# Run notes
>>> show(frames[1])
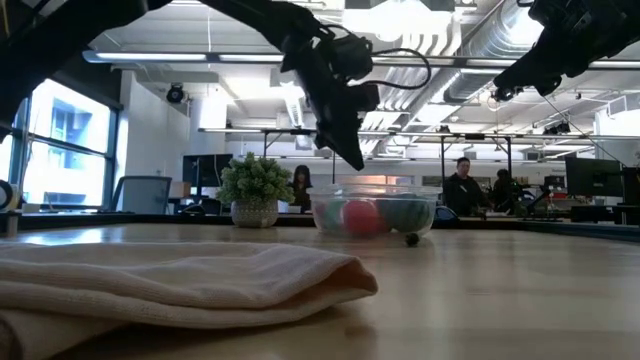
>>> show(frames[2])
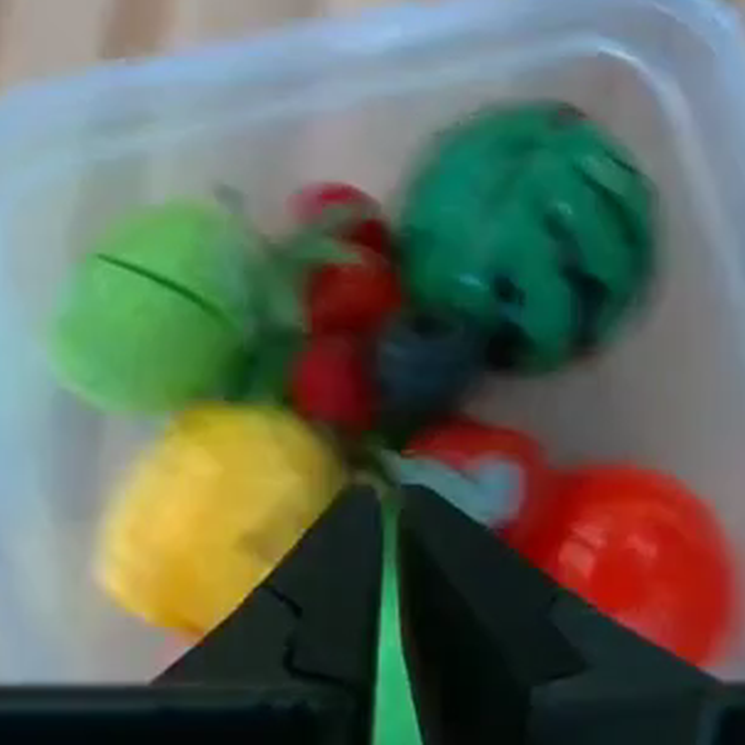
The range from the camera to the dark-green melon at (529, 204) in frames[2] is 6.9 inches.
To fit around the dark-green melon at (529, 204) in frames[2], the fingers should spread 2.3 inches.
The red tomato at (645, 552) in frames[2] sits 6.5 inches from the camera.
